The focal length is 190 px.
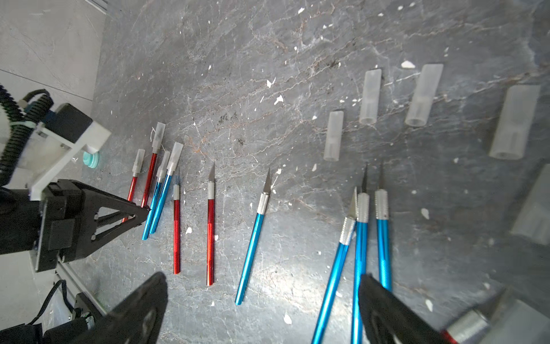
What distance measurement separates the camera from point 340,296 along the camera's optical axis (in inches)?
6.23

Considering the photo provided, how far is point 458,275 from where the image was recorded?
0.124 m

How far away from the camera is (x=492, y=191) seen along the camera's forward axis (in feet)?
0.393

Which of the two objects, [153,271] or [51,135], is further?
[153,271]

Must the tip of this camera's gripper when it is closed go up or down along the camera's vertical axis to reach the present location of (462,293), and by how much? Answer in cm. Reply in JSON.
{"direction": "down", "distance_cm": 2.1}

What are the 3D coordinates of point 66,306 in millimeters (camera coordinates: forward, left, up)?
(424, 436, -277)

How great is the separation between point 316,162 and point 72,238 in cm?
25.1

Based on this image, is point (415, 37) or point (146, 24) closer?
point (415, 37)

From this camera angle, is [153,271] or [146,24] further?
[146,24]

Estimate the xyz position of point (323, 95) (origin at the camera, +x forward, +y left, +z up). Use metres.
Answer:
(0.182, -0.056, 0.067)

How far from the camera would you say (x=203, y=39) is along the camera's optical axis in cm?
29.0

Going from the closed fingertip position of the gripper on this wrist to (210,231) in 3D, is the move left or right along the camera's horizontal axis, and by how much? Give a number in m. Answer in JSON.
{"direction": "left", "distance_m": 0.067}

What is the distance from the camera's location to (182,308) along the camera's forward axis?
25.6cm

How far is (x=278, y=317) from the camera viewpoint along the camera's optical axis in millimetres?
185

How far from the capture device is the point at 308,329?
6.69 inches

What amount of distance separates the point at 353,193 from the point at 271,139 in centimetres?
9.6

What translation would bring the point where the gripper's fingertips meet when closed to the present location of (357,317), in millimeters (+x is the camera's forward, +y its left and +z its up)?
(51, -70, -52)

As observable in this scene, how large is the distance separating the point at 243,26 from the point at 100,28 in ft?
2.079

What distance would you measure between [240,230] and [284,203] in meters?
0.063

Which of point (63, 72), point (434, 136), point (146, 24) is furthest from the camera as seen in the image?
point (63, 72)

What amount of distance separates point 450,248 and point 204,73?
1.042 ft

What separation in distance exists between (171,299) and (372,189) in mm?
291

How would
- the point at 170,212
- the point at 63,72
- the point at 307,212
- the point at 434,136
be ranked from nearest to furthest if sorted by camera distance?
the point at 434,136
the point at 307,212
the point at 170,212
the point at 63,72

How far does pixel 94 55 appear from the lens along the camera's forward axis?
1.915 ft

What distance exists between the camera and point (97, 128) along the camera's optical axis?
0.683 feet

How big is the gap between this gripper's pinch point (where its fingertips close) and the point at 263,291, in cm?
11.9

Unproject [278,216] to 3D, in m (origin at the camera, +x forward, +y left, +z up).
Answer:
(0.196, -0.014, -0.042)
